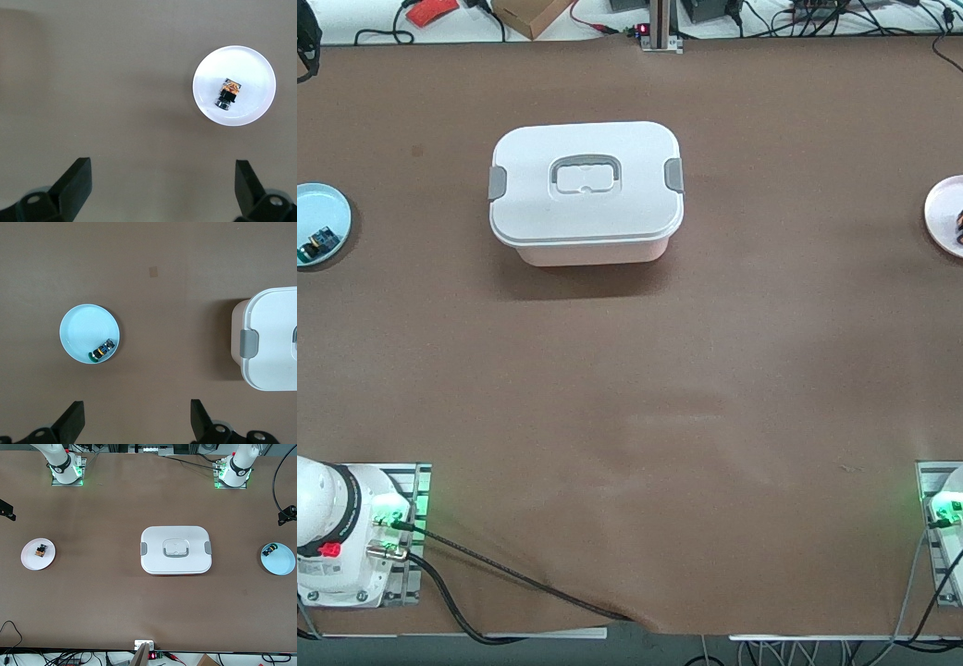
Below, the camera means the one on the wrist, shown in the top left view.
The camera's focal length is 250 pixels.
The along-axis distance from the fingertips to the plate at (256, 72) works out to 39.5 cm.
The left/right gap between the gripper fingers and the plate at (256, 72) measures 18.4 cm to the right.
